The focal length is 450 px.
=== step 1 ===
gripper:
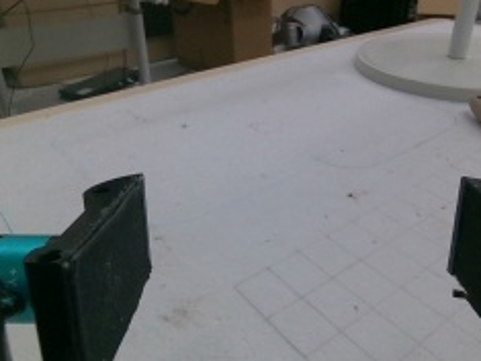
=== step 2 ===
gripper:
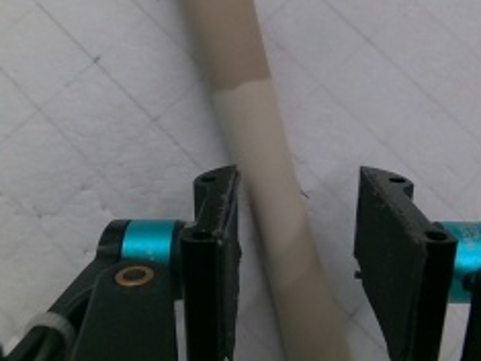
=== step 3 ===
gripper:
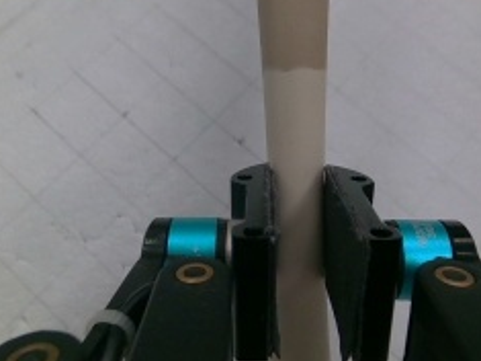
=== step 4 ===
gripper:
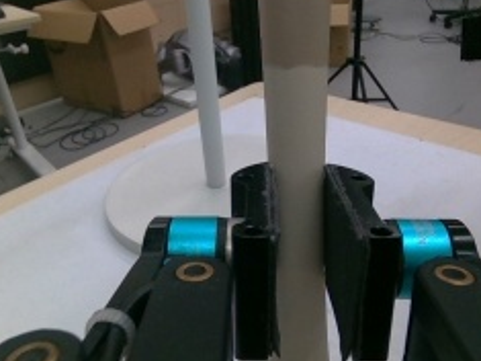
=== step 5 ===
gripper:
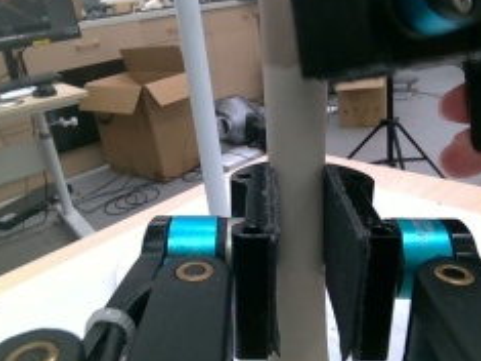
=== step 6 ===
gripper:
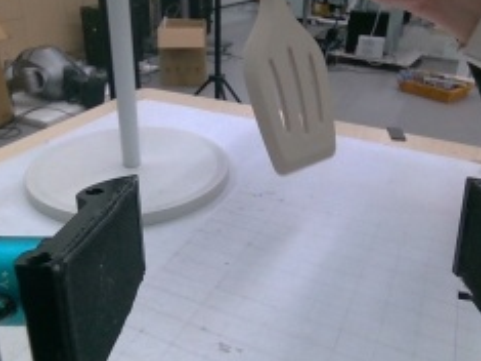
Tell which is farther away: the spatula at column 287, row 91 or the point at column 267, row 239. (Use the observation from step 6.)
the point at column 267, row 239
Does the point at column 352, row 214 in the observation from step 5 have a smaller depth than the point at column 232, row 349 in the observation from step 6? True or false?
true
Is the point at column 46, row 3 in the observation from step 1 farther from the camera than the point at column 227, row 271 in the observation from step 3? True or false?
true
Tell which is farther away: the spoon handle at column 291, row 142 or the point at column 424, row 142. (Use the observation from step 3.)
the point at column 424, row 142
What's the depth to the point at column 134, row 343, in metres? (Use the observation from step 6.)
0.284 m
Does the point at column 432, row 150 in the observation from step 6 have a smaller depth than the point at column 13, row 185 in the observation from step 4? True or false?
true
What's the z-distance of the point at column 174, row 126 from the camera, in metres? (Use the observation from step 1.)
0.361 m
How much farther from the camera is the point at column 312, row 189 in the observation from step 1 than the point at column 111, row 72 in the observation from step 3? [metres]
0.113 m
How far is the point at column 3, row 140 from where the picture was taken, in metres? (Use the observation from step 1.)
0.349 m
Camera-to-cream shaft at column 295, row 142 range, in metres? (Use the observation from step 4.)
0.087 m
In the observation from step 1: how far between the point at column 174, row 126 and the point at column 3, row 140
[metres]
0.132 m
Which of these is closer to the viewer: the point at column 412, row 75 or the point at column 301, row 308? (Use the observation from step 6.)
the point at column 301, row 308
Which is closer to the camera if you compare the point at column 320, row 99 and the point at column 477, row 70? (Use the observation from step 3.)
the point at column 320, row 99
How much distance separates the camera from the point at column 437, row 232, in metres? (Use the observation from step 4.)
0.079 m
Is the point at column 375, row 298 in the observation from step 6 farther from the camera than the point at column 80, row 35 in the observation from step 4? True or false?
false
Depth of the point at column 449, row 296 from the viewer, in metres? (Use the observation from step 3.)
0.064 m
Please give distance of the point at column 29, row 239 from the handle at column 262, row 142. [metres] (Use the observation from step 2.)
0.064 m
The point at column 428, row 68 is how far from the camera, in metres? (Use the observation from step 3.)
0.165 m
